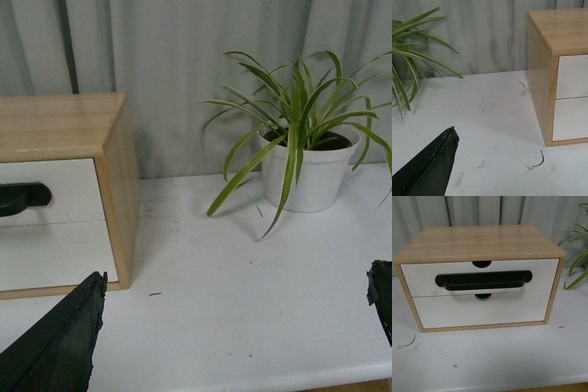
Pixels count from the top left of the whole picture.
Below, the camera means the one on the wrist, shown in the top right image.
Estimate how far from the lens the drawer at <577, 75> is. Use inches.
=> Roughly 12.9 inches.
Which way is the drawer at <577, 75>, left or right of the gripper jaws?
=> Right.
